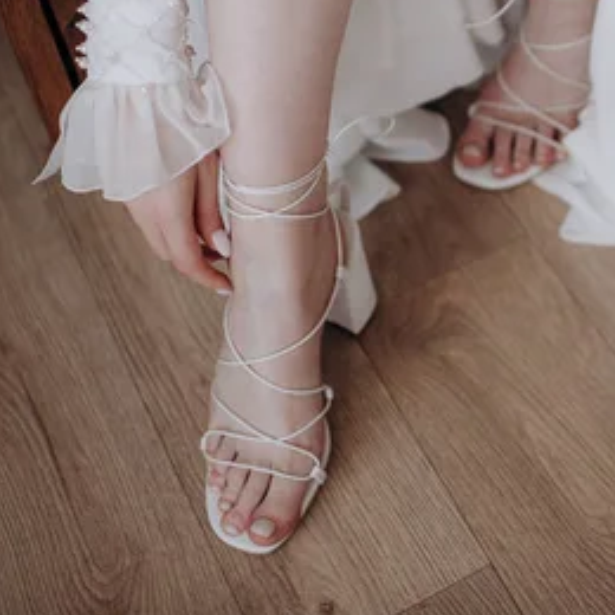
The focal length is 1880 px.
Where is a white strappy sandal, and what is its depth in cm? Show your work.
Pixel: (334, 311)
Edges: (254, 552), (325, 159)
Size in the image = sqrt((325 - 254)**2 + (552 - 159)**2) = 399 px
Real size ~ 26.6 cm
Depth = focal length * real size / size in the image = 1880 * 26.6 / 399 = 125.3 cm
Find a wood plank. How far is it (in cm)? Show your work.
Pixel: (434, 228)
Edges: (370, 254), (502, 202)
Size in the image = sqrt((502 - 370)**2 + (254 - 202)**2) = 142 px
Real size ~ 10.2 cm
Depth = focal length * real size / size in the image = 1880 * 10.2 / 142 = 135.0 cm
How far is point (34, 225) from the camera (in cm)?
135.3
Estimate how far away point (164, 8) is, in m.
1.096
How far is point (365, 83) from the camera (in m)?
1.317
